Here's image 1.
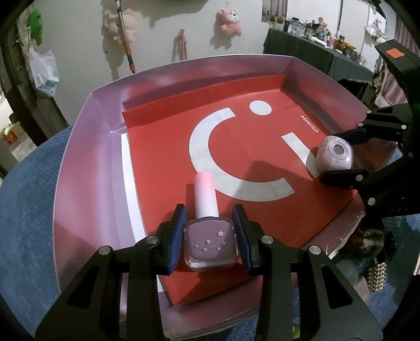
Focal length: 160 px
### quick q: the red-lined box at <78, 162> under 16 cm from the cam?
Yes

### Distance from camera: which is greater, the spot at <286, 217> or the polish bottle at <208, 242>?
The spot at <286, 217>

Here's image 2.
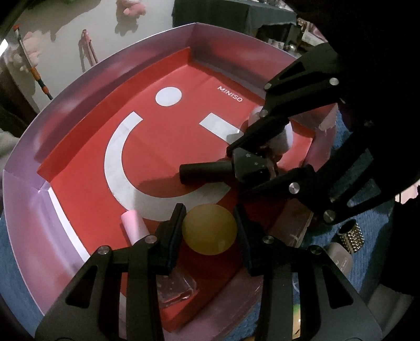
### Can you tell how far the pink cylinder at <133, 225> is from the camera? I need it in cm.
10.6 cm

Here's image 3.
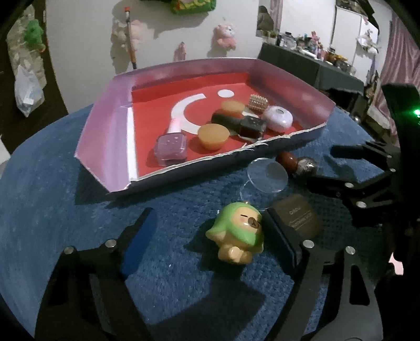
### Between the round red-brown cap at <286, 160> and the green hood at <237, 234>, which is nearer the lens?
The green hood

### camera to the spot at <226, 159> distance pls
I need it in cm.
14.8 cm

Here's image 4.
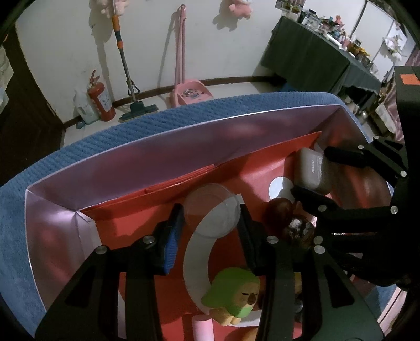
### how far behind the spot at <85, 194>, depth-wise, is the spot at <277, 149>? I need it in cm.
4.4 cm

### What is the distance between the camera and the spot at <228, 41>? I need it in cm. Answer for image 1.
99.0 cm

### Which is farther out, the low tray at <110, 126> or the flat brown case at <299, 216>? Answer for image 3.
The low tray

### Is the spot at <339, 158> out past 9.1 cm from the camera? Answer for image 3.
Yes

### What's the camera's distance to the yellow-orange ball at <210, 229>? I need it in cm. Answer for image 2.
10.1 cm

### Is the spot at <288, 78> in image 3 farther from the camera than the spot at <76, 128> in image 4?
No

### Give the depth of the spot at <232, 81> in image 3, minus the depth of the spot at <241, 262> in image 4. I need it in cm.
19.8 cm

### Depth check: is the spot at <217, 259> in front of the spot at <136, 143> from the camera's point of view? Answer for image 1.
Yes

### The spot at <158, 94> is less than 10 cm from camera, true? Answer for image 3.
No

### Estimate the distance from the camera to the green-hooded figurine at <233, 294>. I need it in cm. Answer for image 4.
7.9 cm

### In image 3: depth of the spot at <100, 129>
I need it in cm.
15.2 cm

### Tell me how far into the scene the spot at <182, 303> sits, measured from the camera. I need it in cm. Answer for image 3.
9.0 cm

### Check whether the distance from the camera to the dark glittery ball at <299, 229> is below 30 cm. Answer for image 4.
Yes

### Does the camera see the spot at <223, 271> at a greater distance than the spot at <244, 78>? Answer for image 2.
No

